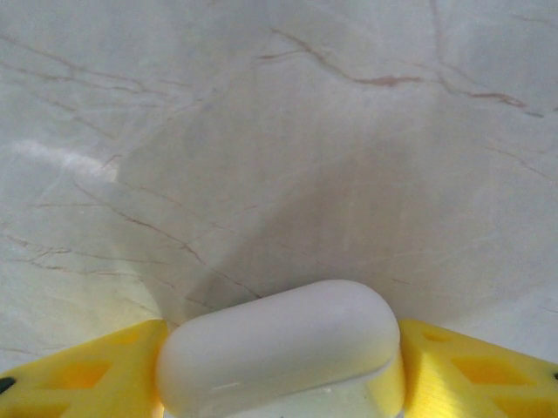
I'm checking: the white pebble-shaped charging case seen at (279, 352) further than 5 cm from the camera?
Yep
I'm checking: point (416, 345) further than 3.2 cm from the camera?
Yep
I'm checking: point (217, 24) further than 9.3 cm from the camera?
Nope
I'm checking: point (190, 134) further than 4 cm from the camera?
Yep
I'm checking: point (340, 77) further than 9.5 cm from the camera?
Nope
